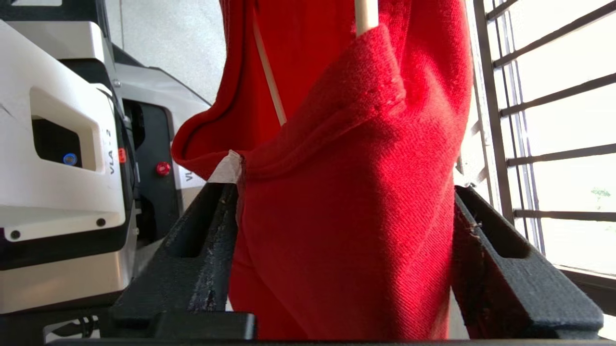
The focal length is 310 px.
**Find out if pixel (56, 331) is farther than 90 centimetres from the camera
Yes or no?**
No

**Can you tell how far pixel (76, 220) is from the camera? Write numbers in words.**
Forty-two centimetres

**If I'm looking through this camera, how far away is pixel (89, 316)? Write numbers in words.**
Forty-one centimetres

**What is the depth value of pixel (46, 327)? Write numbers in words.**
Forty-one centimetres

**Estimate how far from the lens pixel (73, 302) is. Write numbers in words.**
Forty-one centimetres

